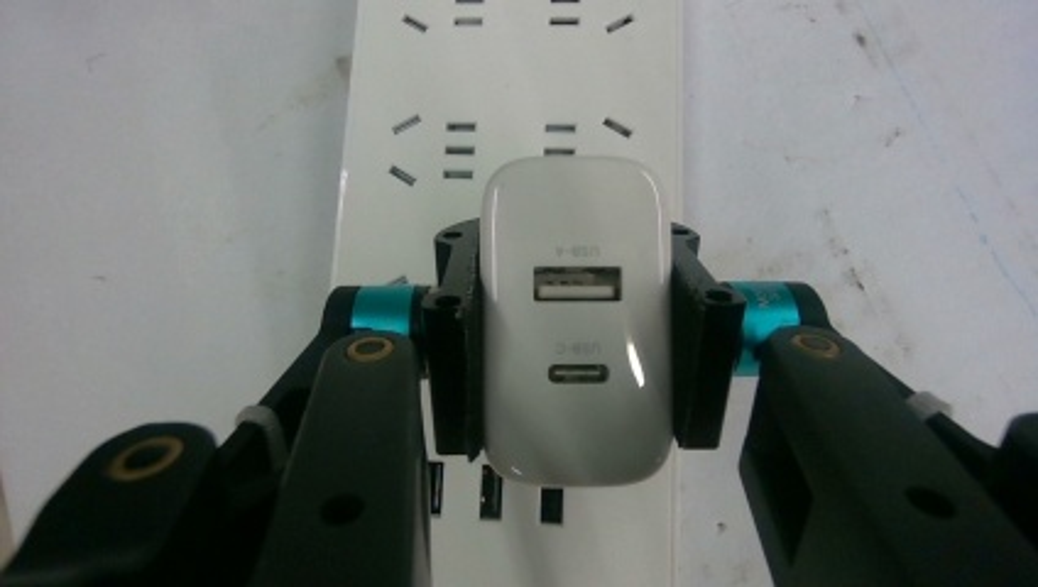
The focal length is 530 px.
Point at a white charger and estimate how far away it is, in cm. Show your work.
Pixel: (574, 226)
Edges: (574, 157), (578, 485)
Apparent span = sqrt((578 - 574)^2 + (485 - 157)^2) = 328 px
True span ≈ 5.6 cm
Distance from the camera = focal length * true span / apparent span = 530 * 5.6 / 328 = 9.0 cm
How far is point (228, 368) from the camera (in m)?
0.163
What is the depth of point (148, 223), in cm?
17.0
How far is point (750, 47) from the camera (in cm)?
16.4
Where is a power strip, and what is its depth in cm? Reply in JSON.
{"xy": [495, 81], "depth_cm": 13.7}
